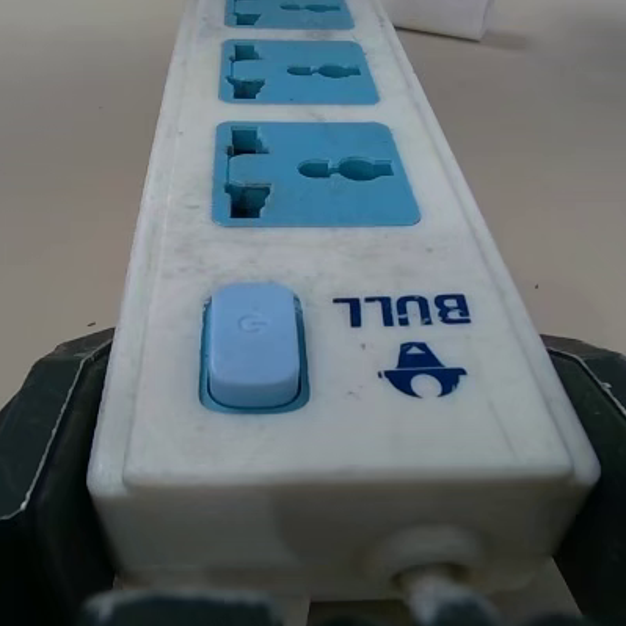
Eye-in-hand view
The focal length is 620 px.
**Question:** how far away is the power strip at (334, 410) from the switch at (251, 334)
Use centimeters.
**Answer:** 1.2 centimeters.

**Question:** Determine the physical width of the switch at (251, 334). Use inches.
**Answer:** 0.4 inches.

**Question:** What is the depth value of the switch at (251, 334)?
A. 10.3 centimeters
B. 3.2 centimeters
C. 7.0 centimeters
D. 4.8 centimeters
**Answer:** C. 7.0 centimeters

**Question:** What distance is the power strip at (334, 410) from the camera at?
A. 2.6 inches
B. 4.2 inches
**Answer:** A. 2.6 inches

